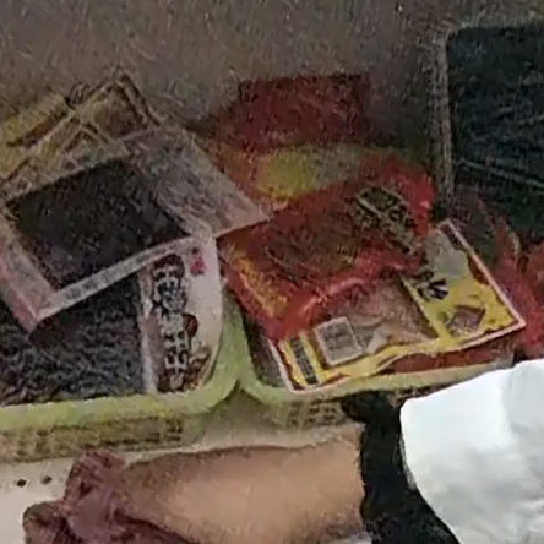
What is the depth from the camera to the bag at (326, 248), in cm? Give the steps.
Edges: (235, 297), (435, 193)
Physical size parallel to the image plane ≈ 15.6 cm
Apparent size = √((435 - 235)² + (297 - 193)²) = 225 px
Focal length ≈ 830 px
Depth = focal length × physical size / apparent size = 830 × 15.6 / 225 = 57.5 cm
